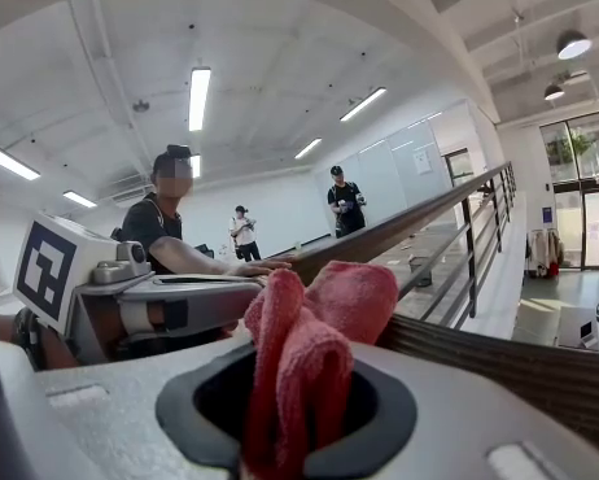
Operator: Is distance camera to the spot at x=300, y=148 smaller than 2 metres?
Robot: No.
Operator: Please determine how far apart the spot at x=354, y=86 and the spot at x=246, y=174 are. (in metres) Use a full sentence.
Robot: Going straight from the spot at x=354, y=86 to the spot at x=246, y=174 covers 3.51 metres.
Operator: Work out how far the spot at x=300, y=148 is from the spot at x=313, y=180. (in metres) Use a full sentence.
Robot: The estimated distance from the spot at x=313, y=180 to the spot at x=300, y=148 is 1.09 metres.
Operator: distance between the spot at x=359, y=161 and the spot at x=239, y=151 in metres? Use a full sentence.
Robot: In the real scene, the spot at x=359, y=161 and the spot at x=239, y=151 are separated by 3.39 metres, point to point.
Operator: How much more remote from the camera is the spot at x=313, y=180 than the spot at x=354, y=86 in metres? Use a full sentence.
Robot: The depth of the spot at x=313, y=180 minus the depth of the spot at x=354, y=86 comes out to 2.35 metres.
